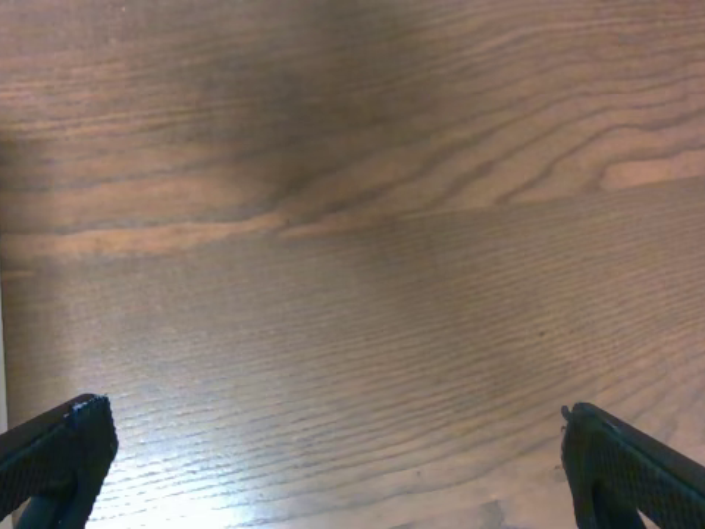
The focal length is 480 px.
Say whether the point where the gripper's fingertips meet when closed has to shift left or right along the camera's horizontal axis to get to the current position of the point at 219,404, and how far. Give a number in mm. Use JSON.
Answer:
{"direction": "left", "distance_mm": 72}

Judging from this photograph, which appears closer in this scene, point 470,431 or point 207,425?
point 207,425

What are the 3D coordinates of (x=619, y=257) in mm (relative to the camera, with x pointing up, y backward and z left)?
(5, -334, -183)

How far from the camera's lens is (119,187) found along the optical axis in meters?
0.27

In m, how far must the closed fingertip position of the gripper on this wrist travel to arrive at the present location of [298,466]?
0.20

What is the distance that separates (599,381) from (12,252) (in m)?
0.37

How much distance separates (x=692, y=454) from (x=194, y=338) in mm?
338

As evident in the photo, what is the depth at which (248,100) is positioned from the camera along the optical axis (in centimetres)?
29.4

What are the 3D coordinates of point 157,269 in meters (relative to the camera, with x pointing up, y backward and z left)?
(-0.003, -0.273, 0.113)

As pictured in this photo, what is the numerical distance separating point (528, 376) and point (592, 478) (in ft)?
0.78

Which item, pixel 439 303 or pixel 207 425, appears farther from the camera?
pixel 439 303

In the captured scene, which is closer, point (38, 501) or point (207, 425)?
point (38, 501)

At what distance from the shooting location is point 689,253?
346 millimetres

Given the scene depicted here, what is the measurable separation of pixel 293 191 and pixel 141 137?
96 millimetres

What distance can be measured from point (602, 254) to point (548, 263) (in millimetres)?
42

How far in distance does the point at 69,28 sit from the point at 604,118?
357 mm

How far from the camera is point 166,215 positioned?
0.908 feet

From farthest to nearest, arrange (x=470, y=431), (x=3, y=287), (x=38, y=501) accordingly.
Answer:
(x=470, y=431)
(x=3, y=287)
(x=38, y=501)

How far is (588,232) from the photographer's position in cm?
33.1

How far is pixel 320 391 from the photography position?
0.28 metres

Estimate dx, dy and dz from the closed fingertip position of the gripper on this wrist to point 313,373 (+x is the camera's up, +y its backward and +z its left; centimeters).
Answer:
(-3.1, -19.0, 1.9)

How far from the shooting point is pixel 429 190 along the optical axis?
1.021 feet

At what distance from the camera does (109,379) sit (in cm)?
26.1

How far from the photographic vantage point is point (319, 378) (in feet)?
0.93

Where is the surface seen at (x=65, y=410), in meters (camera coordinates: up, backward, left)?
(-0.027, -0.085, 0.053)

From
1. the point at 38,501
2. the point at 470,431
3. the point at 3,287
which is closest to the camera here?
the point at 38,501

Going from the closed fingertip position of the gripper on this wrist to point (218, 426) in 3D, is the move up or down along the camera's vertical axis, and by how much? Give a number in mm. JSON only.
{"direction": "down", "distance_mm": 59}
